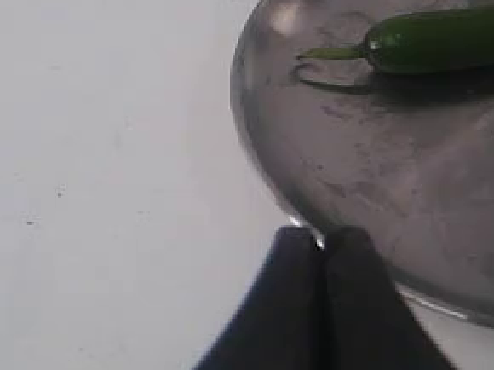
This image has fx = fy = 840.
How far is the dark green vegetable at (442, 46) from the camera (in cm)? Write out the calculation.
Real size ≈ 2.9 cm
Edges: (437, 10), (447, 74)
Size in pixels = √((447 − 437)² + (74 − 10)²) = 65 px
Distance from the camera = focal length × real size ÷ size in pixels = 840 × 2.9 ÷ 65 = 37.5 cm
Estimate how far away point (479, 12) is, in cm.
36.5
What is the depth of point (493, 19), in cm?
36.2
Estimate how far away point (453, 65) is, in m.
0.358
